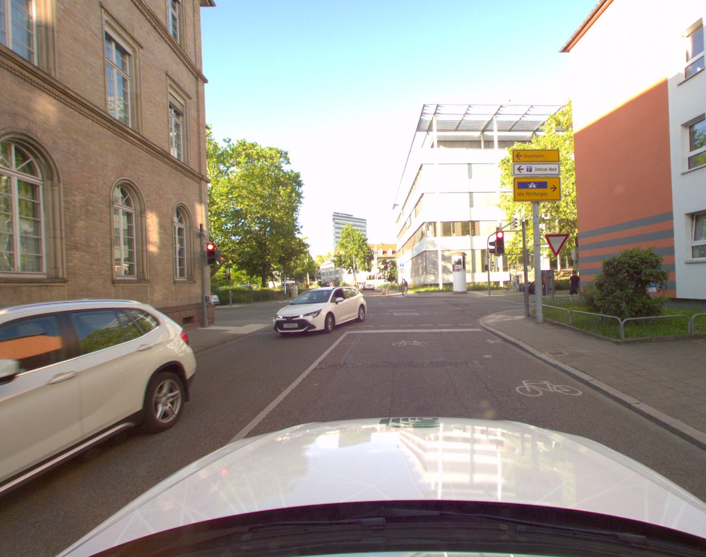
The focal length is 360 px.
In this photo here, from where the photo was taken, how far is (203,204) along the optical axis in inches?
621

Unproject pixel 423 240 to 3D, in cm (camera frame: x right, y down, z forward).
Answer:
(970, -505, 4734)

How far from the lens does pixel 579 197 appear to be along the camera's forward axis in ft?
51.0

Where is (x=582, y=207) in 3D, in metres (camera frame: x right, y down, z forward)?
(10.66, -3.22, 15.33)

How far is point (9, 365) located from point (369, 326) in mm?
10080

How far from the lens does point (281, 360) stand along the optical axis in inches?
310

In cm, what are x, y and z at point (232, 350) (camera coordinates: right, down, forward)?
(-300, 185, 998)

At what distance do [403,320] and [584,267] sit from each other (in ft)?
29.8

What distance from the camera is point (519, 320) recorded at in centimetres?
1170

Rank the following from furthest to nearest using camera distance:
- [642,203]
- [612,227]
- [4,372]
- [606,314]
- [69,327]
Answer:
[612,227], [642,203], [606,314], [69,327], [4,372]

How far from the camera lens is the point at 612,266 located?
7960 mm

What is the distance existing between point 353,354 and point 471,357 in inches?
97.4

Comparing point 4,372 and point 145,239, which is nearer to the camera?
point 4,372

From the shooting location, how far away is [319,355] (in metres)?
7.94

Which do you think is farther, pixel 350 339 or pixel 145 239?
pixel 145 239

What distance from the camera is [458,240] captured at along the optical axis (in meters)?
45.9

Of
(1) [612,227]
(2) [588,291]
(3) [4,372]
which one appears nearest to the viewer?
(3) [4,372]

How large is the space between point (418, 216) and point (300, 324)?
4114 centimetres

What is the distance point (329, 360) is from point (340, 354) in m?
0.64

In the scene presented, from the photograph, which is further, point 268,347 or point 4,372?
point 268,347

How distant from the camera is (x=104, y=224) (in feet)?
33.4

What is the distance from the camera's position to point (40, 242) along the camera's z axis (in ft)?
28.7

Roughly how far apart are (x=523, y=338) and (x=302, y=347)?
5528mm
